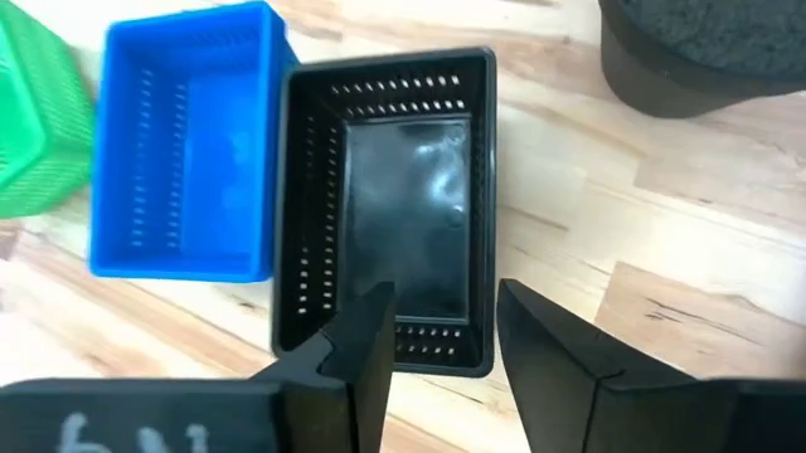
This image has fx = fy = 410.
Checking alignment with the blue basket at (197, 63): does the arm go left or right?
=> Left, that's it.
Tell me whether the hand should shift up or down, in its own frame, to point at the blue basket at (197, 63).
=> Move up.
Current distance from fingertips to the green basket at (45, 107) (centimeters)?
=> Looks like 34.8 cm.
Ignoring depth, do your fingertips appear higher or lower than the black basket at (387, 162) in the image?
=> In the image, the fingertips appear lower than the black basket at (387, 162).
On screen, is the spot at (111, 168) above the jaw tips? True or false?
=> True.
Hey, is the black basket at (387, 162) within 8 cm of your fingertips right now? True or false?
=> False
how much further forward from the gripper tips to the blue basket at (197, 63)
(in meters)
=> Roughly 0.207 m.
